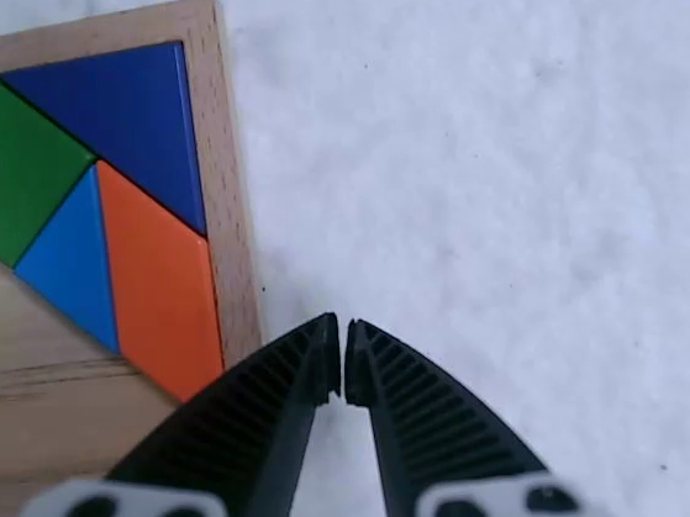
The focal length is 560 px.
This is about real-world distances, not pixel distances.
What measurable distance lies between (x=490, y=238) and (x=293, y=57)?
0.227 ft

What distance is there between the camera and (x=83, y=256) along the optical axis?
14.0 cm

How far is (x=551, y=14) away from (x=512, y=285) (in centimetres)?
6.9

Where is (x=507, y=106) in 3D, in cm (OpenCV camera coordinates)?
(4.1, -3.8, 13.9)

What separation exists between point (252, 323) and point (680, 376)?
0.11 m

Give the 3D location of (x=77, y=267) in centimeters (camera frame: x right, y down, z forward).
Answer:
(-6.6, 0.2, 14.0)

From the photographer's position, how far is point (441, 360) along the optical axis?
0.463 ft

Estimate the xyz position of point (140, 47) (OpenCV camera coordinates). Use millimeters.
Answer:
(-51, -52, 139)

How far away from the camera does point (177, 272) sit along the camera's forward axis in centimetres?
13.8

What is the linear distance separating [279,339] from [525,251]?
66mm

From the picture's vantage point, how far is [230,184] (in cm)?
14.0

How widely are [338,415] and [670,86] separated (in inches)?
4.61

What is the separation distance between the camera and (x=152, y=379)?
139mm

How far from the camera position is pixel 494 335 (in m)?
0.14

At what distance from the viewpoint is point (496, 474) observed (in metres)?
0.08

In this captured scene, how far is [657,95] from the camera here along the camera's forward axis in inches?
5.34

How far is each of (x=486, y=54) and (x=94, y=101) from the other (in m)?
0.10

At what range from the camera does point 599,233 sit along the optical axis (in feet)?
0.45
